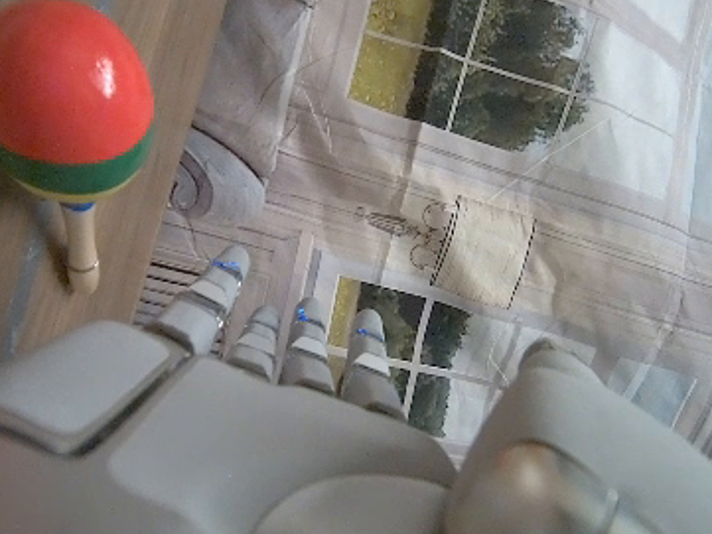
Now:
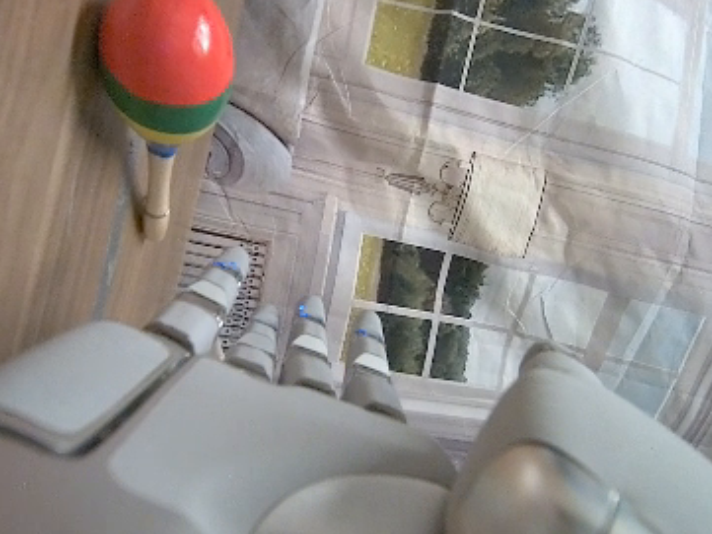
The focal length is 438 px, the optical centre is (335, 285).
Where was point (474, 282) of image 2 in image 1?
[456, 331]
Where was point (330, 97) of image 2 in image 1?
[309, 130]
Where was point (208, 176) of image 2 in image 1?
[172, 207]
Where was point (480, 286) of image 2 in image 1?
[462, 336]
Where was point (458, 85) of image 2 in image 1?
[445, 126]
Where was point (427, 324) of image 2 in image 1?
[405, 374]
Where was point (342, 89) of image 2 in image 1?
[321, 123]
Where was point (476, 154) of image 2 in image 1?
[461, 198]
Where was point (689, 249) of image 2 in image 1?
[681, 307]
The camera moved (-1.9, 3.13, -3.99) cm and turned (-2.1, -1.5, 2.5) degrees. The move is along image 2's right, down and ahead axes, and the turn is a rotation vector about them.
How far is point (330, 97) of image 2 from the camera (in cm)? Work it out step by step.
Match in image 1: (309, 130)
Lens distortion: small, but non-square pixels can throw off triangulation
Depth by eye ~ 54.3 cm
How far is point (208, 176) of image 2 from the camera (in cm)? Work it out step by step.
Match in image 1: (172, 207)
Lens distortion: small, but non-square pixels can throw off triangulation
Depth by eye ~ 53.2 cm
